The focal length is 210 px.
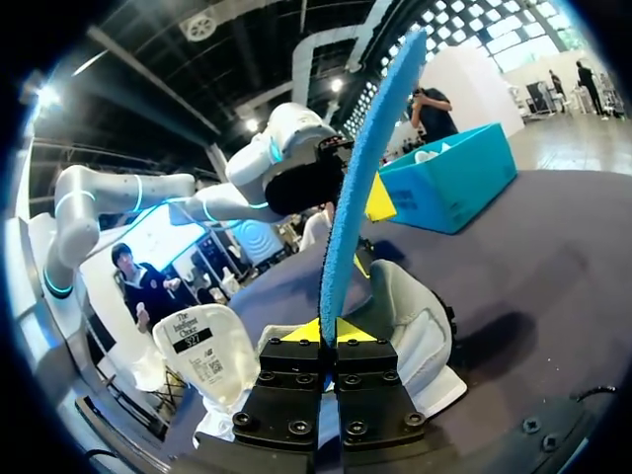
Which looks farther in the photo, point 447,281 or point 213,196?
point 213,196

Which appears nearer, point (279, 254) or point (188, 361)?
point (188, 361)

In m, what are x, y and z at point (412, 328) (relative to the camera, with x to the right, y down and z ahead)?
(0.048, 0.049, 0.106)

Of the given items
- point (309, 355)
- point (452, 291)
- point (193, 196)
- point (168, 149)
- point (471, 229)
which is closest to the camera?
point (309, 355)

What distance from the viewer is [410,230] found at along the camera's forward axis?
1.458ft

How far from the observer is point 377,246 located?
0.47 m

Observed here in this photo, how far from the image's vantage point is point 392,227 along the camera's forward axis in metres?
0.52

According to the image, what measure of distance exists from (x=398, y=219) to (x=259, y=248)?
2.98 metres

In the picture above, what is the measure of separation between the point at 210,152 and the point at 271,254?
4.52 metres

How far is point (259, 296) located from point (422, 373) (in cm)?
59.6

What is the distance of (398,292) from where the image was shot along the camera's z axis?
0.12m

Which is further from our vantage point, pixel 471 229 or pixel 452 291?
pixel 471 229

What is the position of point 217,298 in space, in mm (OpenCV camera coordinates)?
(-2063, 1029, 3330)

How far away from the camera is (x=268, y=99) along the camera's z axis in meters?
4.86

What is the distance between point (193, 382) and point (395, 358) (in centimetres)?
14.3

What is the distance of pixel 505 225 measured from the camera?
24.5 cm

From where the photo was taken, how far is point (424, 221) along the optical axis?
397 mm

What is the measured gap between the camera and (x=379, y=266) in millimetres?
129

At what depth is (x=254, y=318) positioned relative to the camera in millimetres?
483

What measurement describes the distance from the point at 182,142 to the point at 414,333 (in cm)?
648.0

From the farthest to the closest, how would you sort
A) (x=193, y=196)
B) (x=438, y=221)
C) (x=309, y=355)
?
(x=193, y=196)
(x=438, y=221)
(x=309, y=355)

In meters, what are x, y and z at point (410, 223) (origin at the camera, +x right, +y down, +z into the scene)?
(0.188, -0.045, 0.462)

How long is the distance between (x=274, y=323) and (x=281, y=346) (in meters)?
0.36
